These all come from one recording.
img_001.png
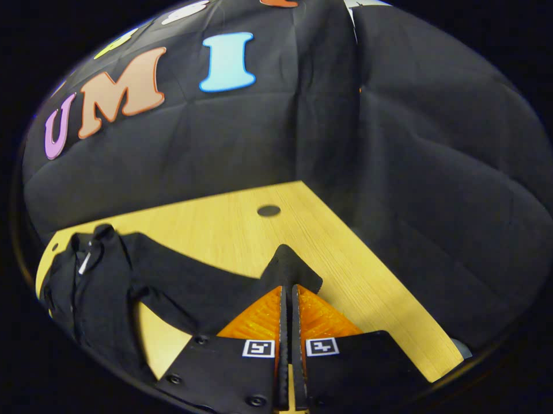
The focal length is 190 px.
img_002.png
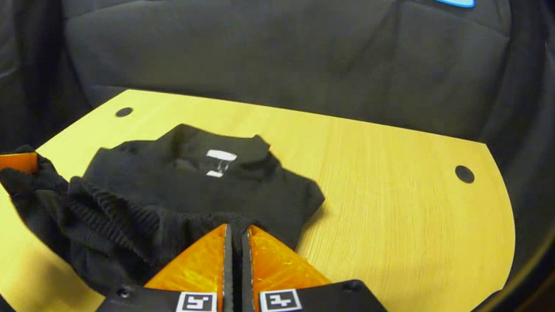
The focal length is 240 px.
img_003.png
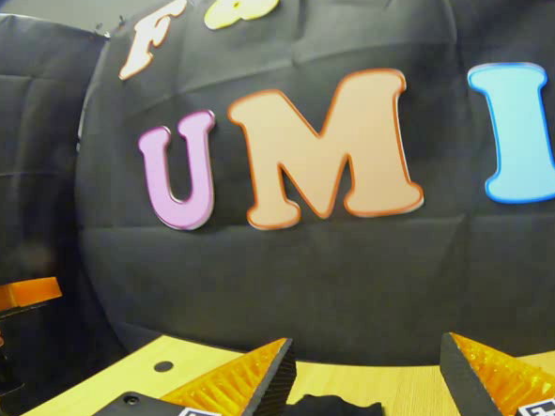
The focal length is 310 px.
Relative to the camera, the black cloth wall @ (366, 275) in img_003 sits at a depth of 52 cm.
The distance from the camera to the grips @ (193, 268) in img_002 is 9 cm.
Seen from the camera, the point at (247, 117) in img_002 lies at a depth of 53 cm.
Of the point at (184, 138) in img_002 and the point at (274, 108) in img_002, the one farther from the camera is the point at (274, 108) in img_002.
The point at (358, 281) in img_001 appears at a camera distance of 26 cm.
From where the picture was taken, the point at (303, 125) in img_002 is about 52 cm away.
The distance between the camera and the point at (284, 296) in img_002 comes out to 7 cm.
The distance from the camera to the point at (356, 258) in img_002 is 26 cm.
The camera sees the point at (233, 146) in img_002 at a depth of 41 cm.
